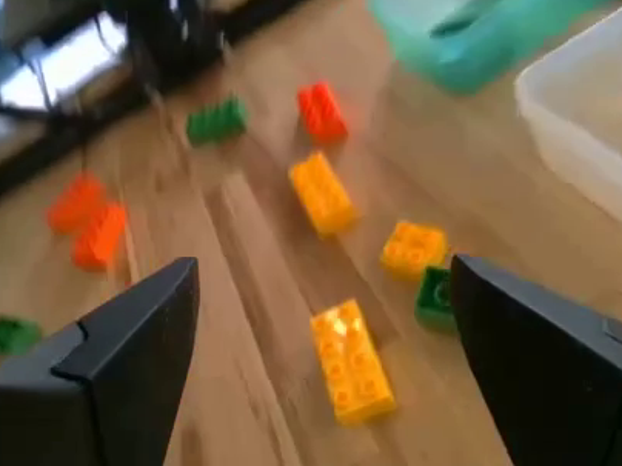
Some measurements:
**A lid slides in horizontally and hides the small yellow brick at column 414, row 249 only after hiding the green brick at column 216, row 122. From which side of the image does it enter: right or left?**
left

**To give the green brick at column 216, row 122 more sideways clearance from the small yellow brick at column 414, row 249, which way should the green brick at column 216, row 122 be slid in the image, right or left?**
left

